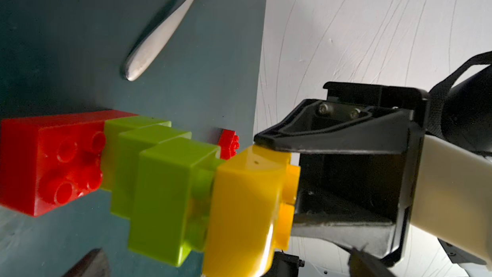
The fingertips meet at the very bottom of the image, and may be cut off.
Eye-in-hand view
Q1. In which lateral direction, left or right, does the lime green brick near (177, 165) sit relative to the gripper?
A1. Left.

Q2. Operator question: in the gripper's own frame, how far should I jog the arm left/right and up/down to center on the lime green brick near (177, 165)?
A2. 0.017 m to the left; 0.036 m up.

